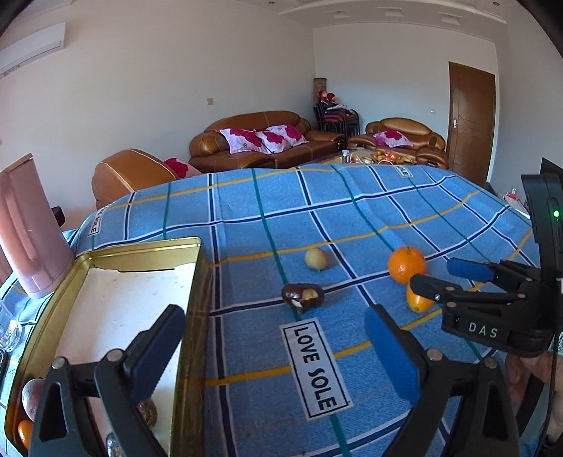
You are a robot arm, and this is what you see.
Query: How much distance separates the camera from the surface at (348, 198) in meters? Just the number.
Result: 0.38
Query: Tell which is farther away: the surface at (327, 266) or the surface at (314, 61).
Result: surface at (314, 61)
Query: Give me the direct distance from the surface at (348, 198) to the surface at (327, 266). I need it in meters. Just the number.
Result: 0.16
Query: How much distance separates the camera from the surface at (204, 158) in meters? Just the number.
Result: 2.32
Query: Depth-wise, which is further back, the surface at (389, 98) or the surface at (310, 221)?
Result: surface at (389, 98)
